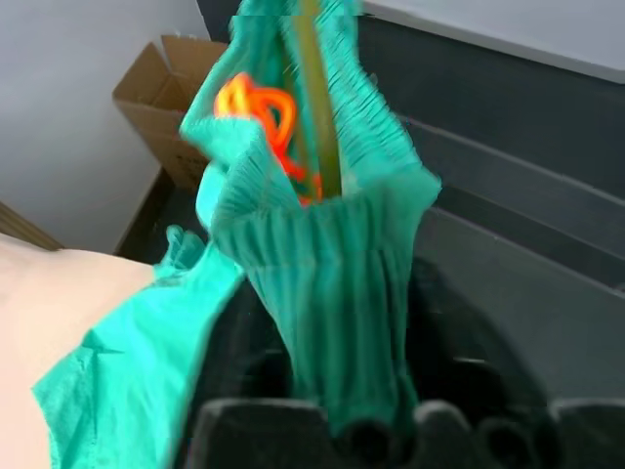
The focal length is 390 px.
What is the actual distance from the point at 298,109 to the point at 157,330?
19.8cm

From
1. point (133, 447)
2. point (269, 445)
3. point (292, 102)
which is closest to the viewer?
point (269, 445)

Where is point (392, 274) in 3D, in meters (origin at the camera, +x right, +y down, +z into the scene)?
(0.013, 0.007, 0.062)

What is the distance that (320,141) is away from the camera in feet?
0.340

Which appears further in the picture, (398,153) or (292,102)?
(292,102)

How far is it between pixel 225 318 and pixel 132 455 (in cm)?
22.9

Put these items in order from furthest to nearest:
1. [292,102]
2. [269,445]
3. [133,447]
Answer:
[133,447]
[292,102]
[269,445]

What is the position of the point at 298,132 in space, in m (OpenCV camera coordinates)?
(-0.003, -0.030, 0.113)

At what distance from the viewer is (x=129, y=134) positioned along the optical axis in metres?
0.967

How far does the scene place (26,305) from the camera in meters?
0.303

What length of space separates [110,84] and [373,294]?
99.4 cm

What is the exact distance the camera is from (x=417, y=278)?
7.0 centimetres

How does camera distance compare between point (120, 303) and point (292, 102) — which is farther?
point (120, 303)

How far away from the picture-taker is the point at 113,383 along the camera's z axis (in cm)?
25.7

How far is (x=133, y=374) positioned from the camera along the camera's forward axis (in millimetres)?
258

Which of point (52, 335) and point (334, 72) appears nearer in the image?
point (334, 72)

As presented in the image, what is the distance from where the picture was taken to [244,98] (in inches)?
4.51

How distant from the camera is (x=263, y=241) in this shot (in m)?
0.061

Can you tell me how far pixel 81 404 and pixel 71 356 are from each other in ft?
0.113

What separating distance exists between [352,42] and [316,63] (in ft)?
0.037

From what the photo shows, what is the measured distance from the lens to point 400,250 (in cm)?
6.4

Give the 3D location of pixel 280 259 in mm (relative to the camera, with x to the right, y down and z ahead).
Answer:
(-5, 4, 61)
